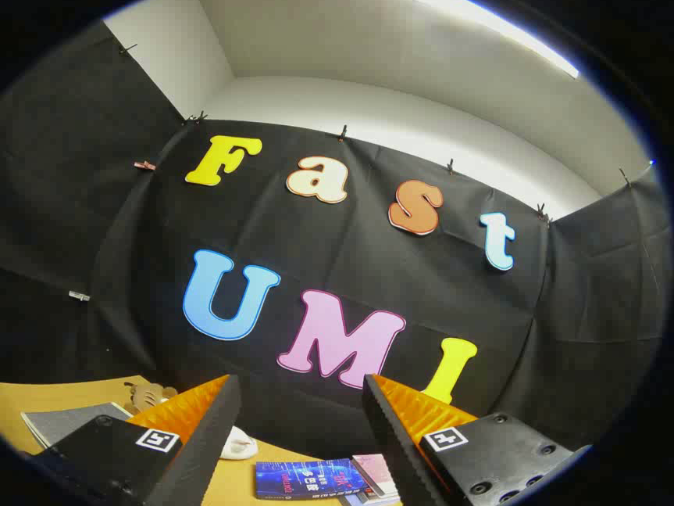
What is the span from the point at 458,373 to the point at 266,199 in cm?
103.4

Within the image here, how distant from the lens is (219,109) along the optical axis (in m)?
1.25

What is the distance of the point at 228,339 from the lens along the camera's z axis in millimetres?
758

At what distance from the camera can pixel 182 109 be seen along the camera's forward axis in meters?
1.14

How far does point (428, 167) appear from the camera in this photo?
3.381ft

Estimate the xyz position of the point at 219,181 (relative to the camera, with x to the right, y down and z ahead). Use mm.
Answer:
(-489, -365, 980)

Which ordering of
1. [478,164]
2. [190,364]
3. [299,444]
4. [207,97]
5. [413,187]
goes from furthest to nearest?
[207,97]
[478,164]
[413,187]
[190,364]
[299,444]

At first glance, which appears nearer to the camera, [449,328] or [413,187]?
[449,328]

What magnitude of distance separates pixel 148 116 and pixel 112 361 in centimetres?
138.6

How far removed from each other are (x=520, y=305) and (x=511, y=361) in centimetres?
26.2

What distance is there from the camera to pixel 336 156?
1.03m

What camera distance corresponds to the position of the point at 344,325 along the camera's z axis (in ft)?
2.60

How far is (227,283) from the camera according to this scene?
82.0 centimetres

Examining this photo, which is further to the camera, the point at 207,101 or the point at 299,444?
the point at 207,101

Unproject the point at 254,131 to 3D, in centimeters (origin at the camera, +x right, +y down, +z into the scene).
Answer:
(-38.0, -69.6, 108.9)

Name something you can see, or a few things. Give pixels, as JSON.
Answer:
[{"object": "wooden table", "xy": [33, 400]}]

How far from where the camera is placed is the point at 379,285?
0.84m

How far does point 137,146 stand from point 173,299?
2.970 ft
